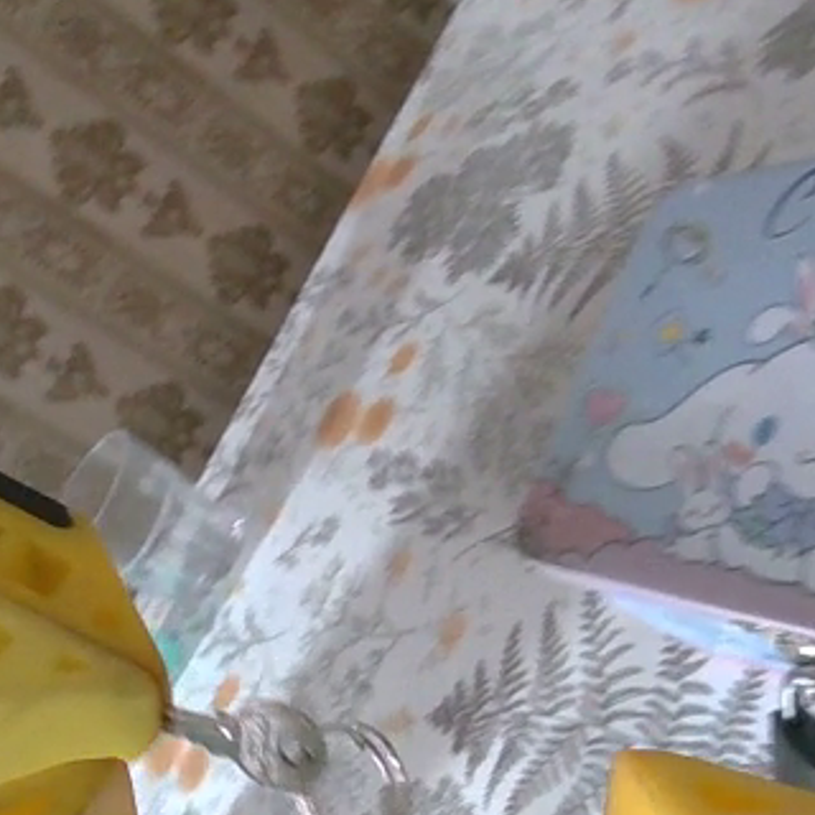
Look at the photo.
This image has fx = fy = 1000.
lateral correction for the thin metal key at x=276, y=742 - Left: 1.4 centimeters.
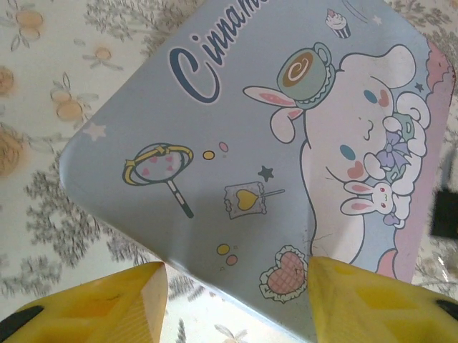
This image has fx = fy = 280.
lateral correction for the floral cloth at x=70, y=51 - Left: 9.7 centimeters.
